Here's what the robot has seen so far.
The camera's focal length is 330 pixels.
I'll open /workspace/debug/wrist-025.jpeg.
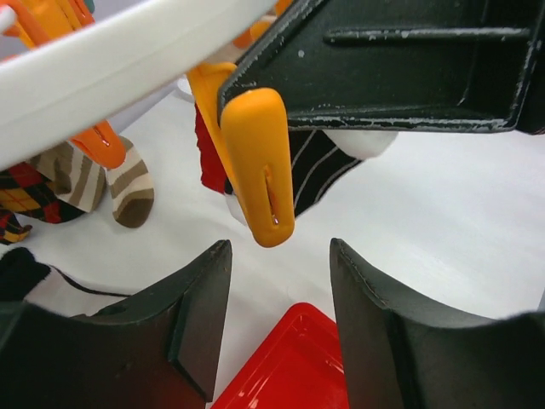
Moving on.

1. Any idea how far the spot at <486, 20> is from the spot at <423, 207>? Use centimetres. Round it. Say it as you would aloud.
Forty-five centimetres.
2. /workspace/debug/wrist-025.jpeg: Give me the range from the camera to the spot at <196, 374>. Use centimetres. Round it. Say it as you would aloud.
Nine centimetres.
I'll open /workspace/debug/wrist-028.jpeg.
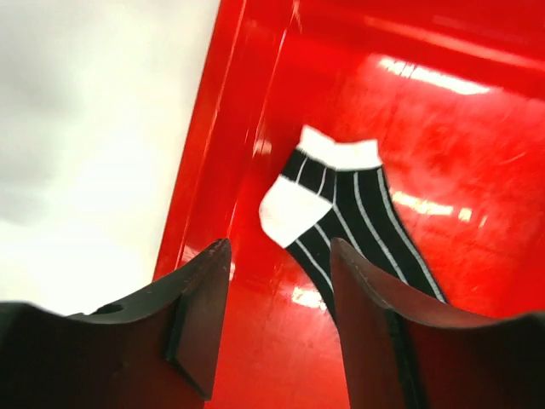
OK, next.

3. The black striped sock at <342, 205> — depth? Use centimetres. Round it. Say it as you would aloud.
Twenty-four centimetres.
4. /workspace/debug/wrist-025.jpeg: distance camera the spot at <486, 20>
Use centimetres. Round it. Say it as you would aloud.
Nine centimetres.
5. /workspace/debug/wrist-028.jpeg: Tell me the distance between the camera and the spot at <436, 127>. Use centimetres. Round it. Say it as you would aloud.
Twenty-two centimetres.
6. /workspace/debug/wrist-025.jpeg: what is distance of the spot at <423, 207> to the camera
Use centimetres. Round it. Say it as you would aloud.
Fifty centimetres.
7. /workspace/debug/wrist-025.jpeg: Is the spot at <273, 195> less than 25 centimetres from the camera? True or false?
True.
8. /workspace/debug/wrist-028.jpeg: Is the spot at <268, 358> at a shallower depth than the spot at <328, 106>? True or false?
False.
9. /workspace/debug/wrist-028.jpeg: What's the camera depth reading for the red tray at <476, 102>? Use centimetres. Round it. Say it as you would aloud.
Twenty-two centimetres.
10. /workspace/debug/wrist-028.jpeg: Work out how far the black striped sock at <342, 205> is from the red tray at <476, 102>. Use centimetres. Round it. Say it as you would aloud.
Eleven centimetres.
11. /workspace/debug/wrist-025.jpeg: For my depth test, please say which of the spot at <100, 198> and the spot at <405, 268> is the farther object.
The spot at <100, 198>.
